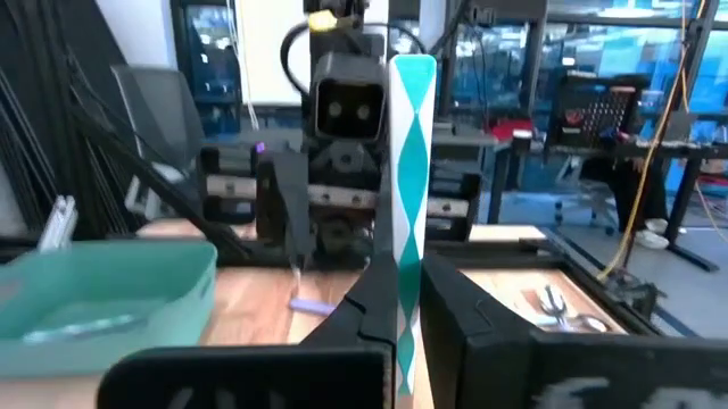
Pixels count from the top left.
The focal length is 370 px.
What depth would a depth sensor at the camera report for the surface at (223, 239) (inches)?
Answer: 22.0 in
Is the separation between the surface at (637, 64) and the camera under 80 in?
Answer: no
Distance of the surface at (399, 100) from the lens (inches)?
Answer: 3.3 in
